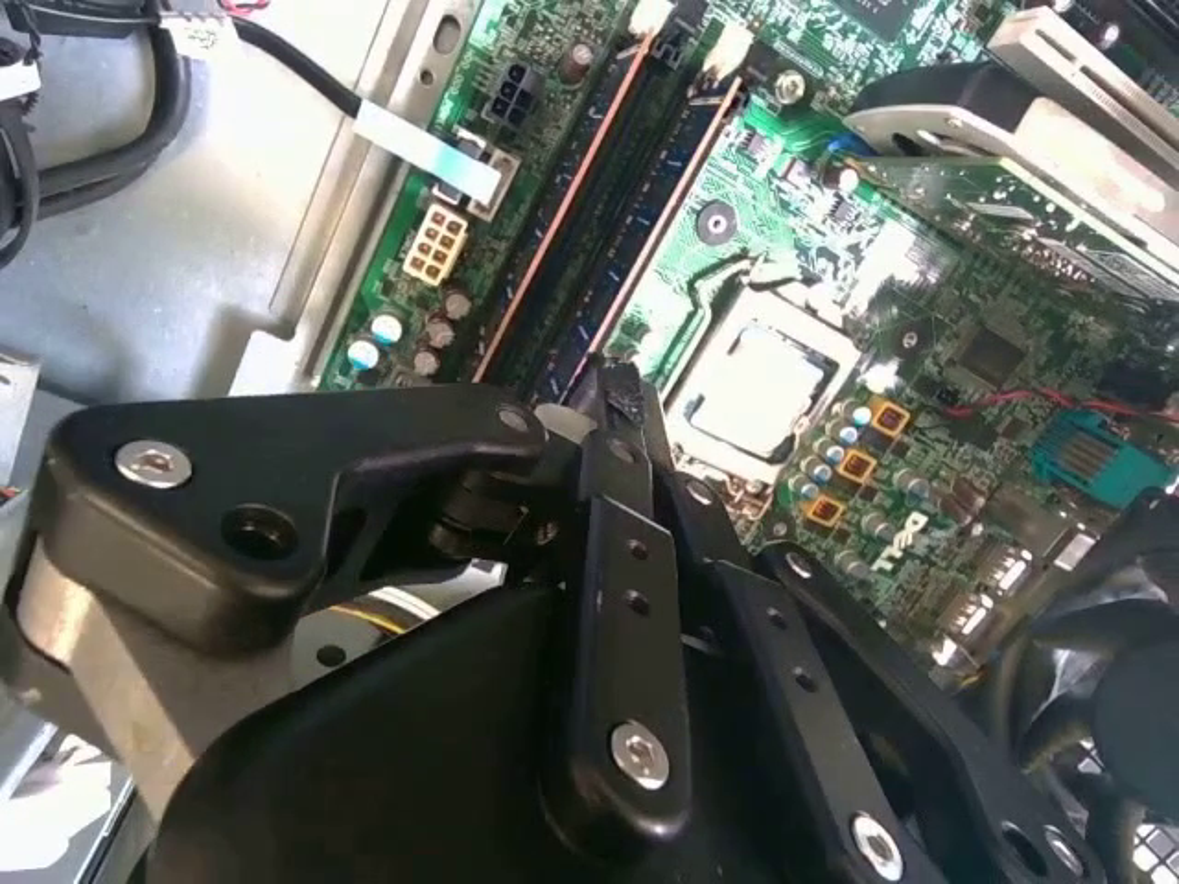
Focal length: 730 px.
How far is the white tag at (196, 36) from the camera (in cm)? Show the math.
Physical size ≈ 1.2 cm
Opposite edges: (174, 36), (236, 36)
Size in pixels = 236 − 174 = 62 px
Distance from the camera = focal length × physical size / size in pixels = 730 × 1.2 / 62 = 14.1 cm
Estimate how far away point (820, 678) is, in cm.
8.4
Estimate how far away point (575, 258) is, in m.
0.196
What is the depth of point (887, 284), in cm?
22.1
